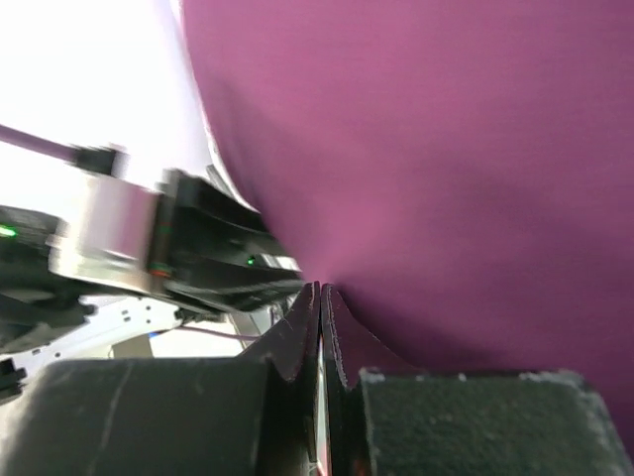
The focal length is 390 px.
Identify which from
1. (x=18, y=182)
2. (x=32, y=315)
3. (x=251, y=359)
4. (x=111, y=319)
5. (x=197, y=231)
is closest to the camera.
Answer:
(x=251, y=359)

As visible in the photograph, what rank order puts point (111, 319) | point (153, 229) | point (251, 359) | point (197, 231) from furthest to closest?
point (111, 319), point (197, 231), point (153, 229), point (251, 359)

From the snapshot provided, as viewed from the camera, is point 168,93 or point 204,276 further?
point 168,93

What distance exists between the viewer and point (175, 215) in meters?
0.224

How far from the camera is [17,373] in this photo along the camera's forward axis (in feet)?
1.470

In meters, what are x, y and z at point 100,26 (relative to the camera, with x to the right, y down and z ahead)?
(-0.346, -0.335, 0.593)

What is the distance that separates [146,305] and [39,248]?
0.340 metres

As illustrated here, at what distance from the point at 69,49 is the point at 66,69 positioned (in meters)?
0.032

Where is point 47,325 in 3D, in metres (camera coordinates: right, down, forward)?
(-0.200, 0.059, 0.277)

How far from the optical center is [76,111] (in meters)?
0.643

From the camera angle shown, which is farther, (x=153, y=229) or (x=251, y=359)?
(x=153, y=229)

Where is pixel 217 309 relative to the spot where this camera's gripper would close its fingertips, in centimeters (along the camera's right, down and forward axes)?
(-7.6, 3.0, 13.3)

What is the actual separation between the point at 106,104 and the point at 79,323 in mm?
502

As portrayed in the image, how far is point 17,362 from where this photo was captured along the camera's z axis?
451 mm

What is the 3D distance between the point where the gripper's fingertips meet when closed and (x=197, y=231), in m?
0.125

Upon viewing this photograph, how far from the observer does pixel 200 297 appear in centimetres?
23.8

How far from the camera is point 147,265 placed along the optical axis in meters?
0.214

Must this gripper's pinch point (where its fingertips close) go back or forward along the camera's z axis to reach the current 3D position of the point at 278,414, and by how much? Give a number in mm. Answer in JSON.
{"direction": "back", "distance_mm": 105}

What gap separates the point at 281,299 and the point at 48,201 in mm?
633

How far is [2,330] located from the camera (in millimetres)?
265

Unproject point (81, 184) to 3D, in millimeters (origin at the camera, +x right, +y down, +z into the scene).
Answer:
(-105, -26, 167)

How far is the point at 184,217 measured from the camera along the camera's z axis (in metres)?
0.232

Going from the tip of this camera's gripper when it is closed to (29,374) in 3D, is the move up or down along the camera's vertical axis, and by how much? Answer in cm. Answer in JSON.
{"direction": "down", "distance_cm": 13.5}

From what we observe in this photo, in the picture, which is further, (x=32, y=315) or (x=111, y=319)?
(x=111, y=319)

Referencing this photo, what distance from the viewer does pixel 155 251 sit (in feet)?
0.707

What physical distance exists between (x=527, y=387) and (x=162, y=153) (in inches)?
32.18

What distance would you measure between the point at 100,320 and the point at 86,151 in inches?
16.12
